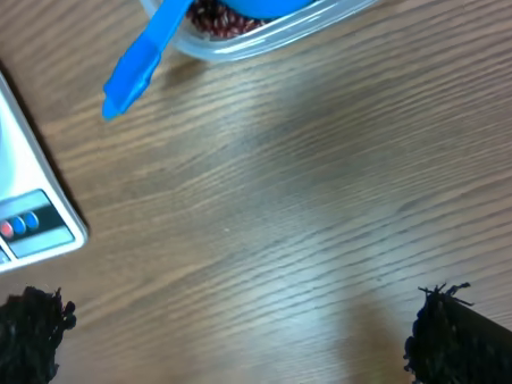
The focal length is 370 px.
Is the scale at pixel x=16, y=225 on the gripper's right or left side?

Left, judging by the image.

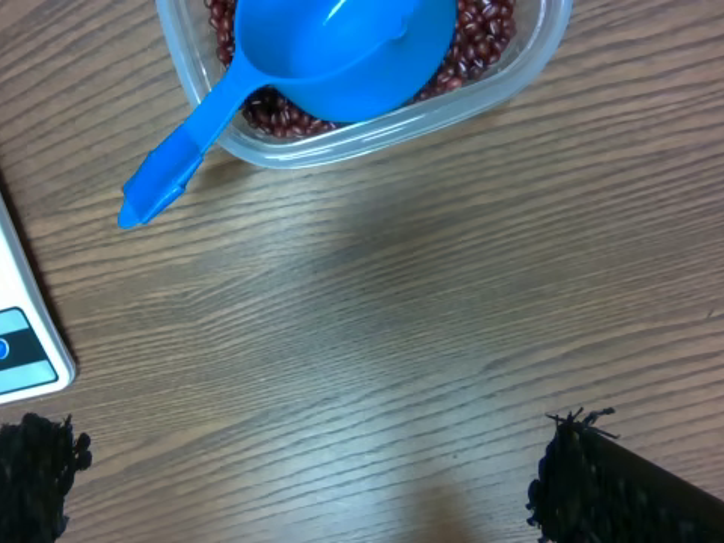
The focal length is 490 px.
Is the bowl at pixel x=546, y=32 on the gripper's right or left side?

Right, judging by the image.

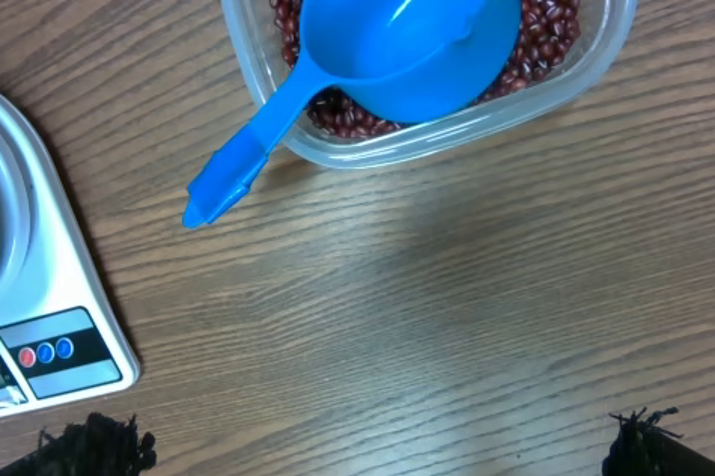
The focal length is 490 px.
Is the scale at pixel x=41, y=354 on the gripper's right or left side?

Left, judging by the image.

